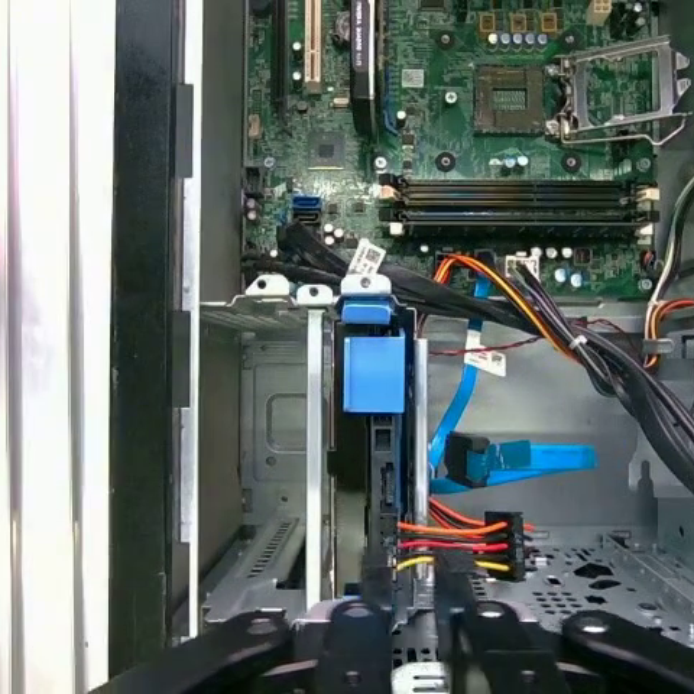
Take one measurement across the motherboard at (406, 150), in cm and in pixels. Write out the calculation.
Actual span ≈ 24.5 cm
Edges: (246, 150), (652, 150)
Apparent span = 652 − 246 = 406 px
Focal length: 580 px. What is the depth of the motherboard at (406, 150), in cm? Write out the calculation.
Distance from the camera = focal length × actual span ÷ apparent span = 580 × 24.5 ÷ 406 = 35.0 cm
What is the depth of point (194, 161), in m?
0.19
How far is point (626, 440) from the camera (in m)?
0.36
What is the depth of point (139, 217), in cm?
18.5
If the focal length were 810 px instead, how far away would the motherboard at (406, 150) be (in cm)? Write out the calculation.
Distance from the camera = focal length × actual span ÷ apparent span = 810 × 24.5 ÷ 406 = 48.9 cm
